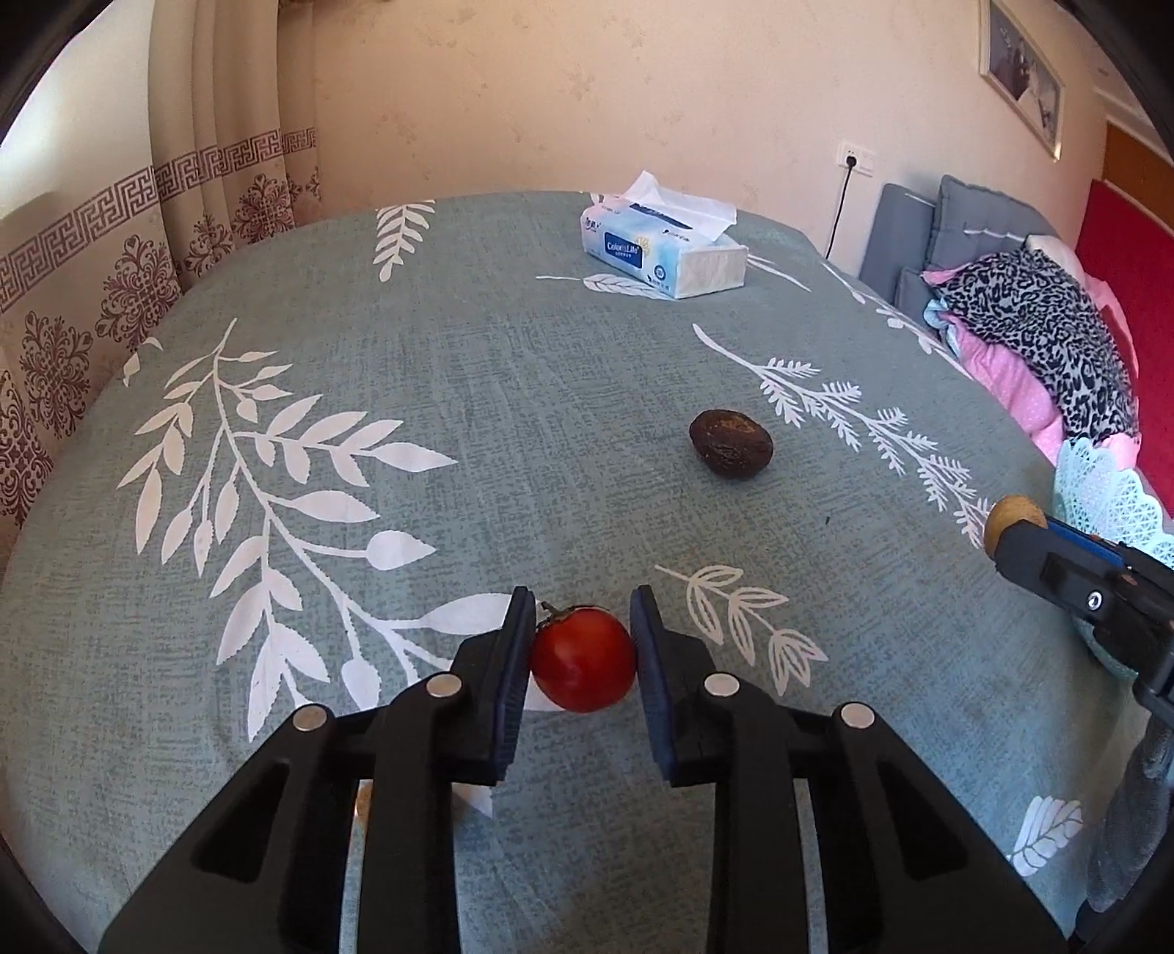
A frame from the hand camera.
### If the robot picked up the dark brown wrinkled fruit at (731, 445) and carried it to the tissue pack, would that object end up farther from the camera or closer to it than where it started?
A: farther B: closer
A

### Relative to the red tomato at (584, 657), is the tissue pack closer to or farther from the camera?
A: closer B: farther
B

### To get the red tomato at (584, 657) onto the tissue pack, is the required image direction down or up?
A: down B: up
B

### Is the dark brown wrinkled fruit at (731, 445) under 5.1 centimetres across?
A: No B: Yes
B

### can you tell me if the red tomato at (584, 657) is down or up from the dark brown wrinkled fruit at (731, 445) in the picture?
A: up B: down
B

